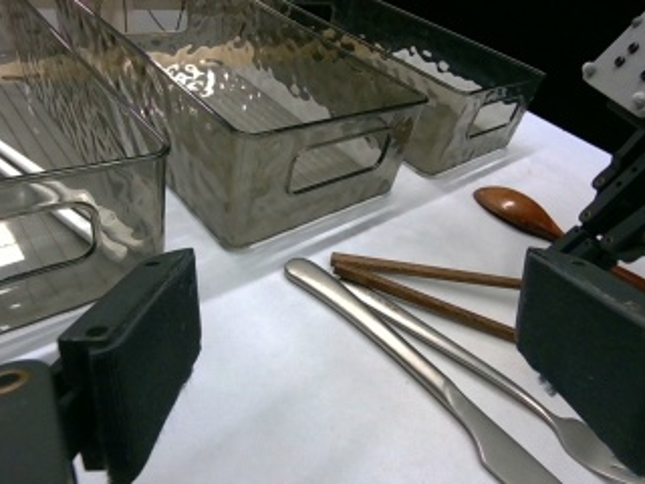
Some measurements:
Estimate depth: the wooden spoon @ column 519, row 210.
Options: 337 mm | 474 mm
337 mm
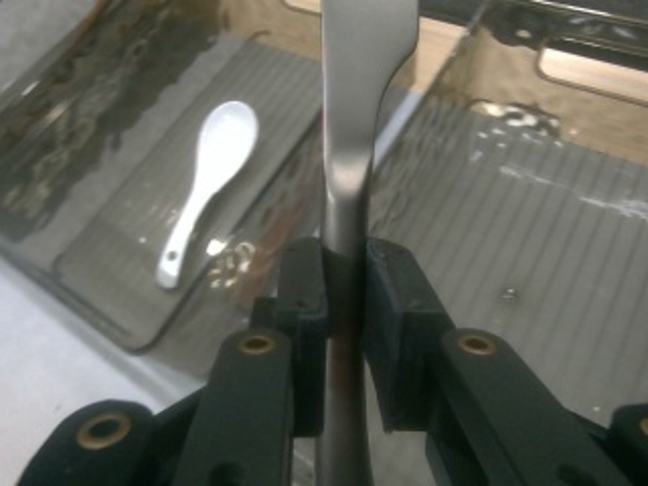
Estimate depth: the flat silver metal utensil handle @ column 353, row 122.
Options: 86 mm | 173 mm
86 mm
